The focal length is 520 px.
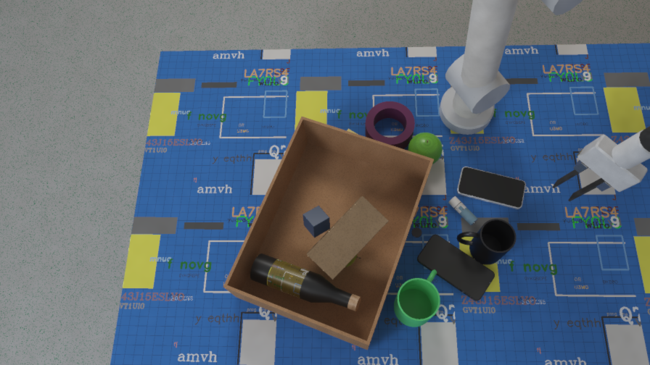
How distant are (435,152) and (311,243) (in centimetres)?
34.2

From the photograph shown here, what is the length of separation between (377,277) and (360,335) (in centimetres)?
12.8

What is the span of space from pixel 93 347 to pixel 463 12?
1.835 metres

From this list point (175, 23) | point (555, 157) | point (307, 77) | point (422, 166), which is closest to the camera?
point (422, 166)

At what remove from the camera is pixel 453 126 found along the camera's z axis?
48.32 inches

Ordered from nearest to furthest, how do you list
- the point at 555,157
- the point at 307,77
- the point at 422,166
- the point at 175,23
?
the point at 422,166, the point at 555,157, the point at 307,77, the point at 175,23

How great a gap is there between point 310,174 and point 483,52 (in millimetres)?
470

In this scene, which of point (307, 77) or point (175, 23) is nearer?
point (307, 77)

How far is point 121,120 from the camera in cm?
201.0

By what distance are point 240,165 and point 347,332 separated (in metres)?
0.458

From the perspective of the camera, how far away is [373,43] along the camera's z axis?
2078mm

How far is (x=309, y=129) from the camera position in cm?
118.1

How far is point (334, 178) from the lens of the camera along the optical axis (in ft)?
3.993

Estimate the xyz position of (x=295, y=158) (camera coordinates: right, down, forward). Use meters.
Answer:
(-0.067, -0.054, 1.198)

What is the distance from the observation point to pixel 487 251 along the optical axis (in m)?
1.049

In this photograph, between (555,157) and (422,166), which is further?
(555,157)

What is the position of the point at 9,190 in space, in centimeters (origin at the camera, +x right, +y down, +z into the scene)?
(-115.7, 2.8, 192.7)

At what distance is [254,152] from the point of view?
125.7cm

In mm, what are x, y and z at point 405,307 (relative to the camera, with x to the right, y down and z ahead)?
(168, 262, 1100)

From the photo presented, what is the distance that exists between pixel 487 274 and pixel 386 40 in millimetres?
1236

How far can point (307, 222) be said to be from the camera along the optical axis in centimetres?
106.3

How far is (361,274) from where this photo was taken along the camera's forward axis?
1.131 meters
